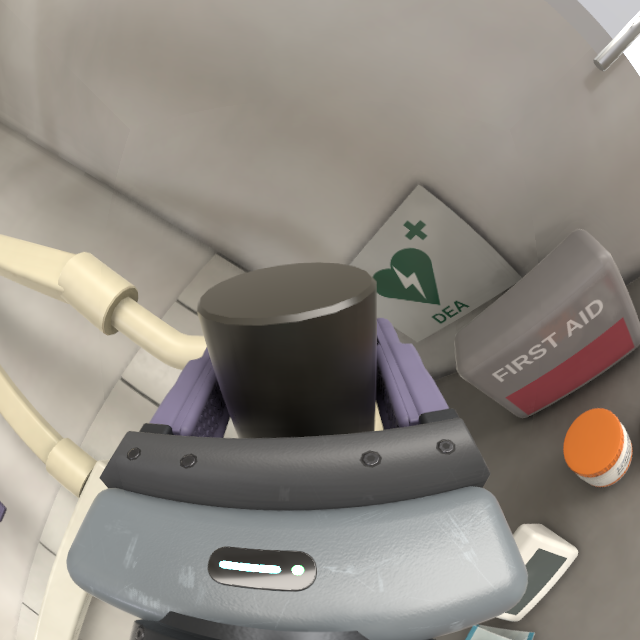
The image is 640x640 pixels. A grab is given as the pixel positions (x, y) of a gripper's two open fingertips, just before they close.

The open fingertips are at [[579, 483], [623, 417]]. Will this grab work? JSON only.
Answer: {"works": true}

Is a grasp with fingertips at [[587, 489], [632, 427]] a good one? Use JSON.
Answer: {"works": true}

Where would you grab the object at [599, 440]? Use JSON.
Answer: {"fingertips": [[571, 476], [622, 417]]}

